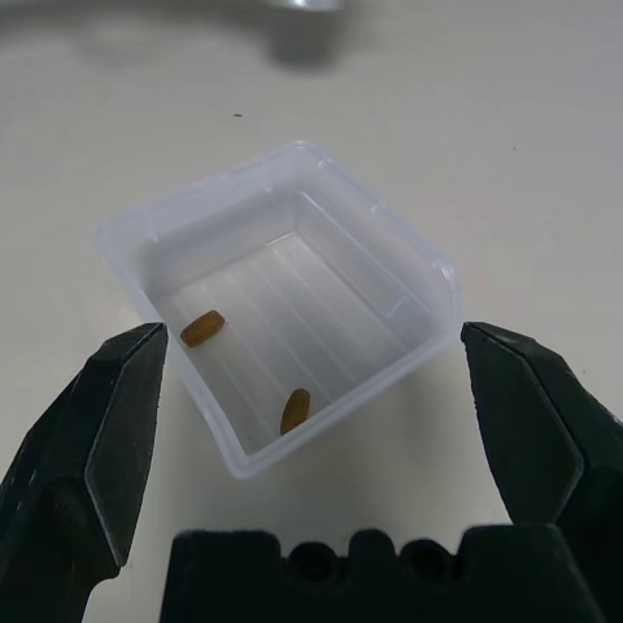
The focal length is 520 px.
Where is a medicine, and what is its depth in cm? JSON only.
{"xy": [208, 325], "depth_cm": 18.6}
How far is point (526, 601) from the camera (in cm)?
5.4
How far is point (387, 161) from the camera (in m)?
0.259
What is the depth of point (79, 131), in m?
0.270
